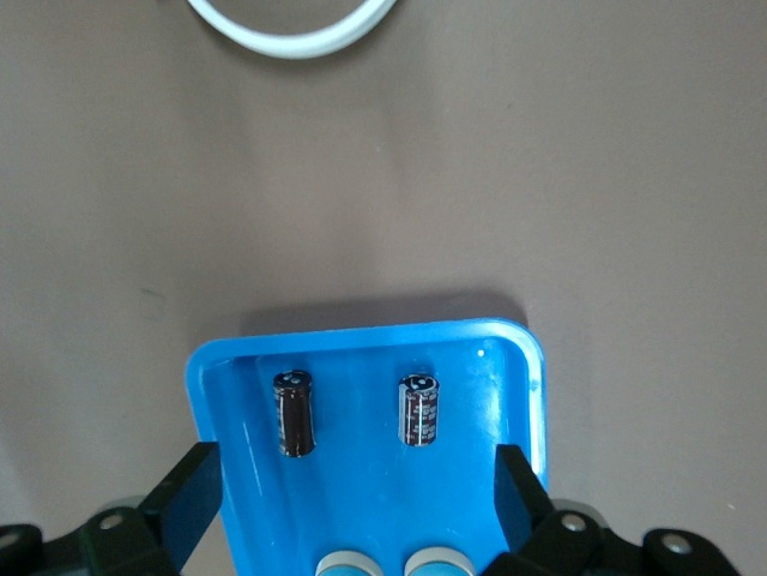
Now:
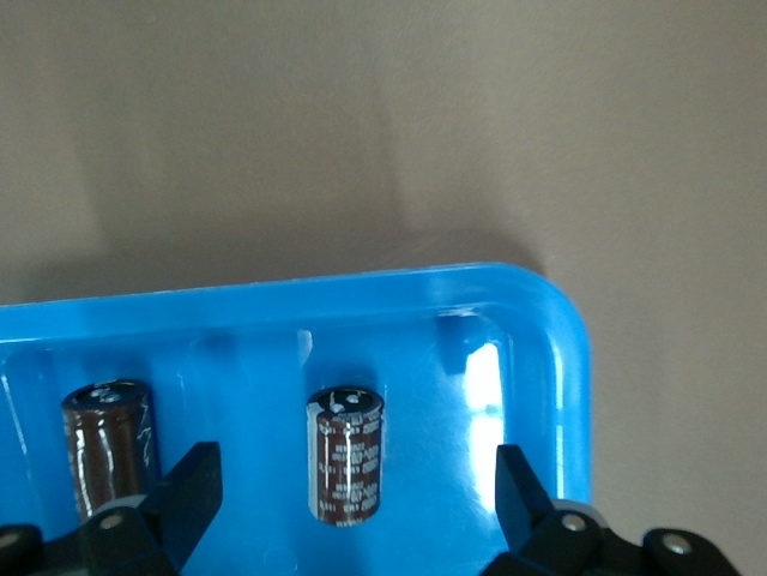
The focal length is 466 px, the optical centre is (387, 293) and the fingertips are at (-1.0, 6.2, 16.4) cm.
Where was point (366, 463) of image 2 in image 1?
[430, 415]
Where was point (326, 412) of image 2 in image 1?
[410, 389]
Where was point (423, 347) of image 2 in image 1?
[458, 355]
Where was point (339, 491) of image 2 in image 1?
[416, 428]
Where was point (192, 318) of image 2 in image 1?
[332, 344]
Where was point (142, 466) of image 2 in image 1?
[309, 416]
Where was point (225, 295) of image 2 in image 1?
[351, 333]
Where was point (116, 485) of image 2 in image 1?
[297, 426]
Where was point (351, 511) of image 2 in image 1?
[422, 439]
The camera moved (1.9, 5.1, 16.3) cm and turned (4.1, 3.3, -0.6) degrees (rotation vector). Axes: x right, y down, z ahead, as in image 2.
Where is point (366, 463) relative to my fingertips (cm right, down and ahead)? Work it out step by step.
Same point in image 1: (430, 415)
Lens distortion: small
Without the rotation = (430, 415) rotated by (-4.1, -3.3, 0.6) degrees = (402, 451)
Disparity in x = 402 - 366 = 36 px
Pixels from centre = 402 - 387 = 15 px
Depth = (focal length * move right - pixels from centre * move ahead) / disparity = (466 * 1.9 - 15 * 16.3) / 36 = (885.4 - 244.5) / 36 = 640.9 / 36 = 17.8 cm
Right of the camera = (x - centre x) * depth / focal length = (366 - 387) * 17.8 / 466 = -0.8 cm
Down from the camera = (y - centre y) * depth / focal length = (463 - 293) * 17.8 / 466 = 6.5 cm
From the fingertips = (right, down, depth) - fingertips = (-0.8, 6.5, 17.8) - (-1.0, 6.2, 16.4) = (0.2, 0.3, 1.4) cm
Is that point where the fingertips would close? maybe
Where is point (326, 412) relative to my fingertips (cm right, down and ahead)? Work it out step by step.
Same point in image 1: (410, 389)
Lens distortion: small
Without the rotation = (410, 389) rotated by (-4.1, -3.3, 0.6) degrees = (382, 424)
Disparity in x = 382 - 326 = 56 px
Pixels from centre = 382 - 387 = -5 px
Depth = (focal length * move right - pixels from centre * move ahead) / disparity = (466 * 1.9 - (-5) * 16.3) / 56 = (885.4 - (-81.5)) / 56 = 966.9 / 56 = 17.3 cm
Right of the camera = (x - centre x) * depth / focal length = (326 - 387) * 17.3 / 466 = -2.3 cm
Down from the camera = (y - centre y) * depth / focal length = (412 - 293) * 17.3 / 466 = 4.4 cm
From the fingertips = (right, down, depth) - fingertips = (-2.3, 4.4, 17.3) - (-1.0, 6.2, 16.4) = (-1.3, -1.8, 0.9) cm
Is that point where the fingertips would close? maybe
